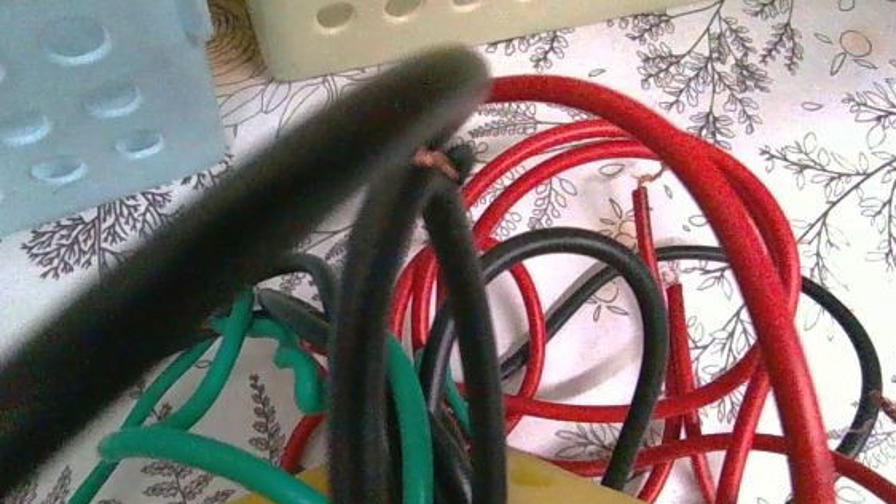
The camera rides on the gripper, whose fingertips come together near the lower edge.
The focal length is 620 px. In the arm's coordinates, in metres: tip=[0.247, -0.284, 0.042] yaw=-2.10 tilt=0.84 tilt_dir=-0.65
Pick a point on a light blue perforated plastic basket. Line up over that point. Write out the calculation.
Light blue perforated plastic basket: at (55, 83)
Going straight down, the gripper lands at: (425, 483)
Gap right in the image ≈ -0.056 m
Gap up in the image ≈ 0.054 m
Image right, in the arm's axes = (cos(yaw), sin(yaw)) = (cos(-2.10), sin(-2.10)) = (-0.505, -0.863)
Image up, in the arm's axes = (-sin(yaw), cos(yaw)) = (0.863, -0.505)
Move = gap right * image right + gap up * image up = -0.056 * (-0.505, -0.863) + 0.054 * (0.863, -0.505) = (0.075, 0.021) m
Goal = tip + move = (0.247, -0.284) + (0.075, 0.021) = (0.322, -0.263) m
Distance to move = sqrt(0.075^2 + 0.021^2) = 0.078 m
Lined up already (within 0.02 m)? 0.078 >= 0.02, so no
